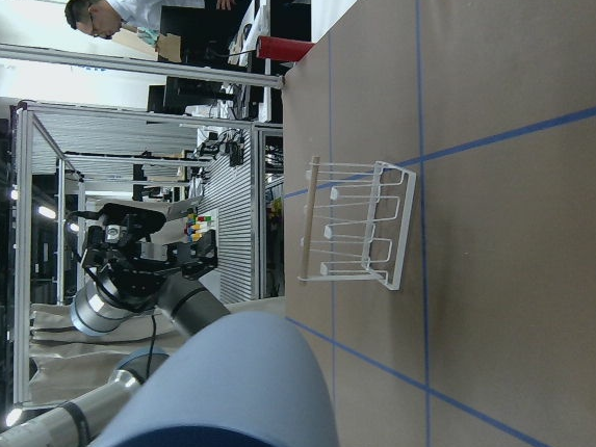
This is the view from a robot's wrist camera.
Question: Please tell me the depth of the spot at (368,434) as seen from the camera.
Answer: Approx. 1.033 m

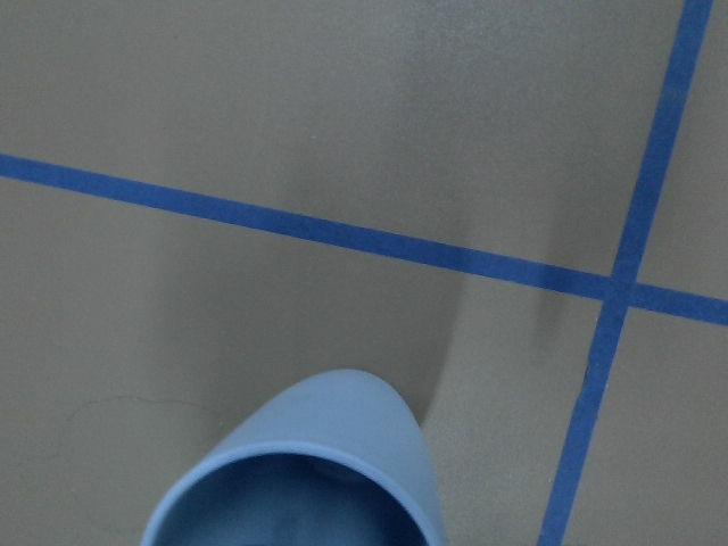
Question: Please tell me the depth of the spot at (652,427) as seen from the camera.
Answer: Approx. 0.218 m

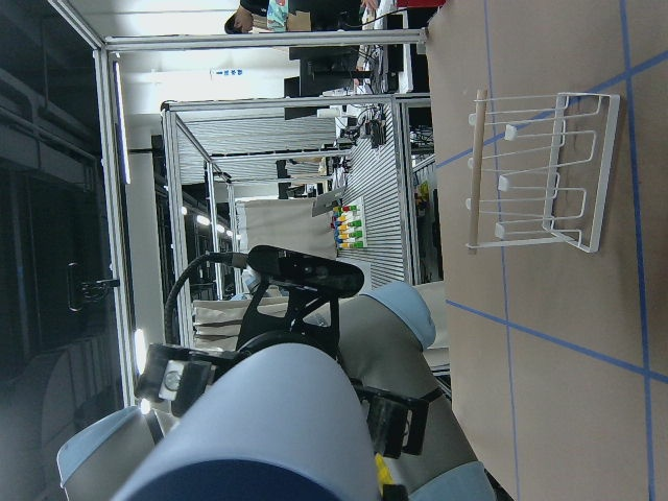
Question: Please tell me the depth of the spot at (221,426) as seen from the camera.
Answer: Approx. 0.129 m

